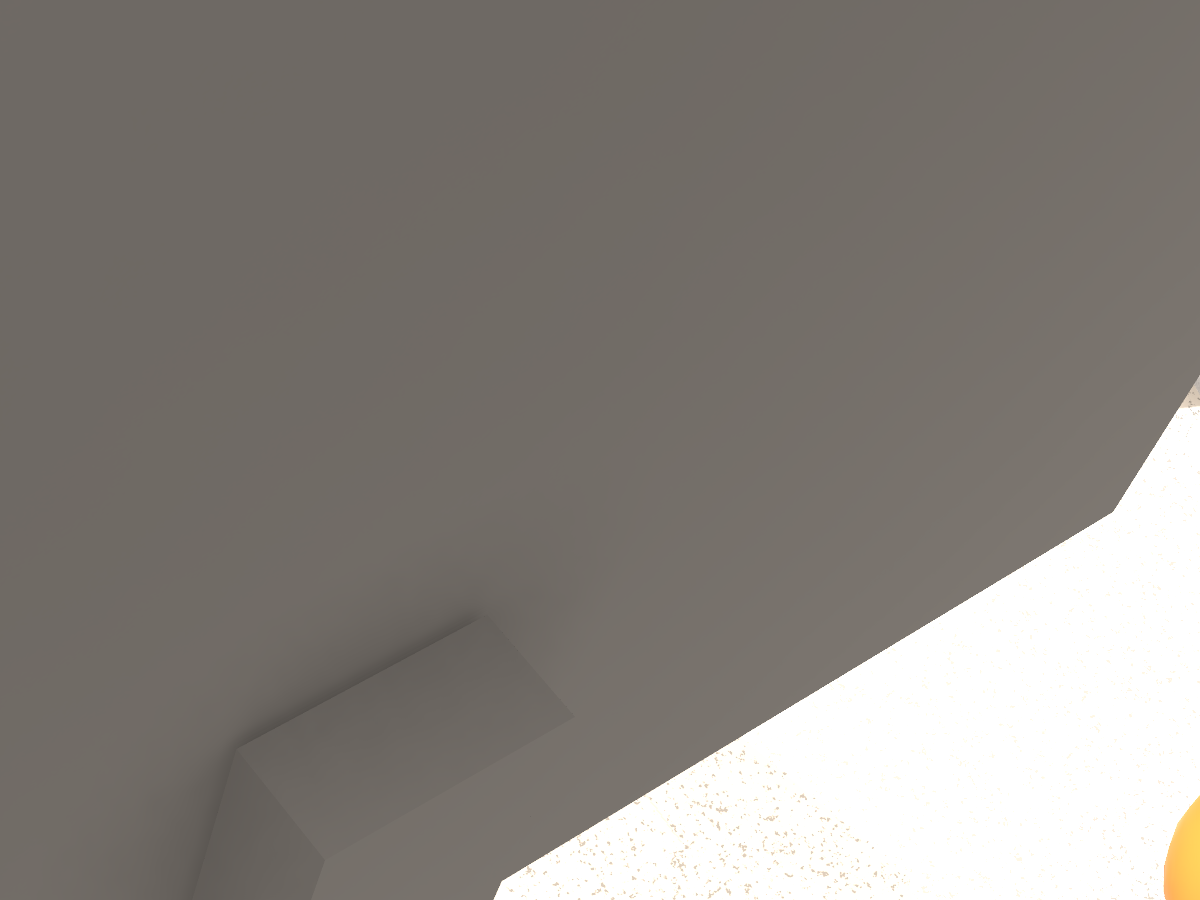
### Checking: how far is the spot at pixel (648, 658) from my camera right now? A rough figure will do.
The spot at pixel (648, 658) sits about 61 centimeters away.

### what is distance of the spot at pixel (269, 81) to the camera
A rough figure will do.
Somewhere near 35 centimeters.

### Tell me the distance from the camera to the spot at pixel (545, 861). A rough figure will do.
It's roughly 83 centimeters from the lens.

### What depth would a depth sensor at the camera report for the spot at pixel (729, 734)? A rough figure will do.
Approximately 69 centimeters.

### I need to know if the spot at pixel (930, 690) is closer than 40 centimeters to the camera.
No.

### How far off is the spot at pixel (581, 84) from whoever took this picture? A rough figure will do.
It's 41 centimeters away.

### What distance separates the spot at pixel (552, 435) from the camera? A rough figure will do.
Around 49 centimeters.

